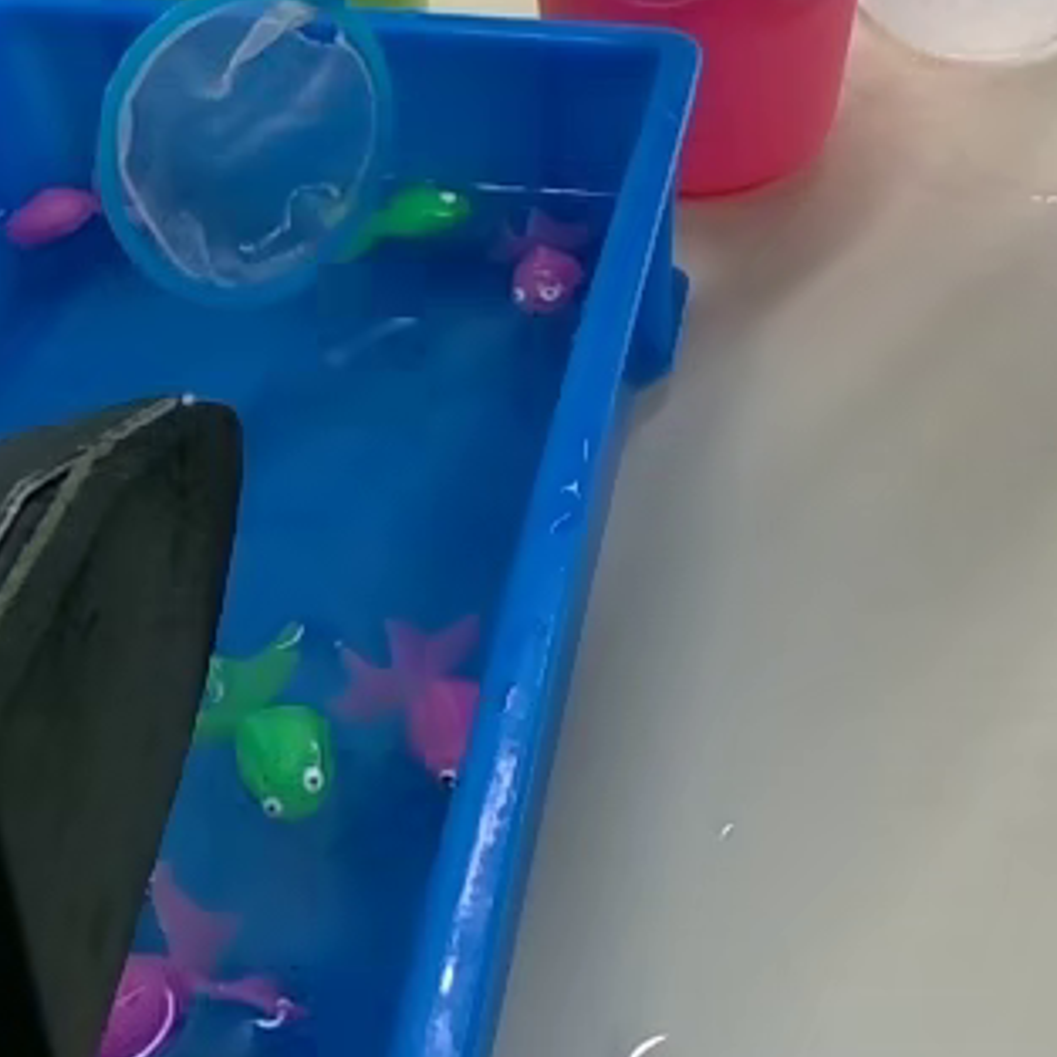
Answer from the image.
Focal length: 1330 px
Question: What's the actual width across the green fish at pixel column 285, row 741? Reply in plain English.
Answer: Somewhere near 17 mm.

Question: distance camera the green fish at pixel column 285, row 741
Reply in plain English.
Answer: Depth: 258 mm.

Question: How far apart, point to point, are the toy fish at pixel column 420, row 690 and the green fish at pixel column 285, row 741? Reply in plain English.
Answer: They're about 32 mm apart.

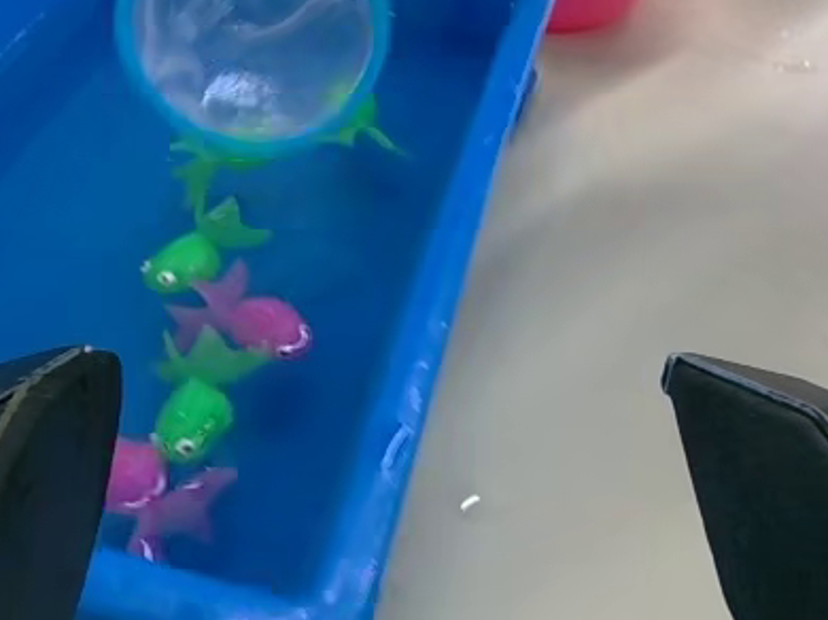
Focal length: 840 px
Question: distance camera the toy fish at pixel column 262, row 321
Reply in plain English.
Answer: Depth: 219 mm.

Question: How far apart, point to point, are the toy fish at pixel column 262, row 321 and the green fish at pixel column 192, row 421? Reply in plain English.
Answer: They're about 34 mm apart.

